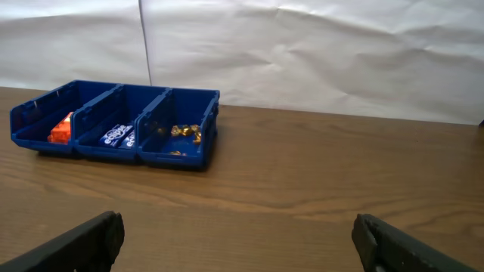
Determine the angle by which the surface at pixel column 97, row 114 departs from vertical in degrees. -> 2 deg
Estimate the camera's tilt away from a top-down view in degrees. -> 60 deg
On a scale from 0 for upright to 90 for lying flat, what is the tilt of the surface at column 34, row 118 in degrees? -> 3 deg
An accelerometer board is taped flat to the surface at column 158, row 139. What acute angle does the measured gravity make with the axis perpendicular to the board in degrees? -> 87 deg
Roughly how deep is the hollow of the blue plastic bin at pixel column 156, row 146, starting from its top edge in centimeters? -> 8.0 cm
